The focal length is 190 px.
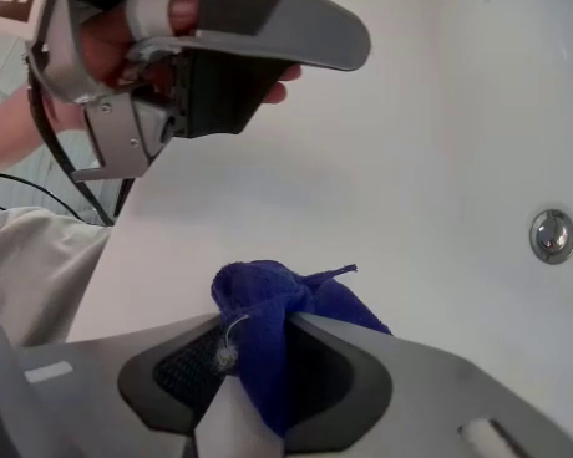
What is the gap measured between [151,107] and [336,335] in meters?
0.14

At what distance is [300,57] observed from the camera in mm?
62

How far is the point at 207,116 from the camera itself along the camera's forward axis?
0.10 m

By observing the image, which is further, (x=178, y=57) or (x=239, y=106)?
(x=239, y=106)

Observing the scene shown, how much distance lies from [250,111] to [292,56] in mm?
53

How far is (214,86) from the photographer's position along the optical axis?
0.09m

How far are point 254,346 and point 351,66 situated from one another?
5.67 inches

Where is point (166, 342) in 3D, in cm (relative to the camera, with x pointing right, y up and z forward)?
(-4.8, -4.8, 6.1)

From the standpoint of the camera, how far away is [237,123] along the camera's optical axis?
0.12 m

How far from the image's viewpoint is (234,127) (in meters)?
0.12

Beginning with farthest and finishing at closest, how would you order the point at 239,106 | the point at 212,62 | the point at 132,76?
the point at 239,106 > the point at 212,62 > the point at 132,76

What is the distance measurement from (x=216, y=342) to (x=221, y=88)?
14.7 cm

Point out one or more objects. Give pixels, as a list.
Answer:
- blue cloth (279, 335)

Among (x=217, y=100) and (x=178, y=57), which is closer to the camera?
(x=178, y=57)

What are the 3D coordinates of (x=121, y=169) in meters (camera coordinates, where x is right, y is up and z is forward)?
(-0.094, 0.034, 0.081)

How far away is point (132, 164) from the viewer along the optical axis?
8.1 centimetres

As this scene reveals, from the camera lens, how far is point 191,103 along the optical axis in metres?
0.09

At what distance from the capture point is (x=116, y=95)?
53 millimetres
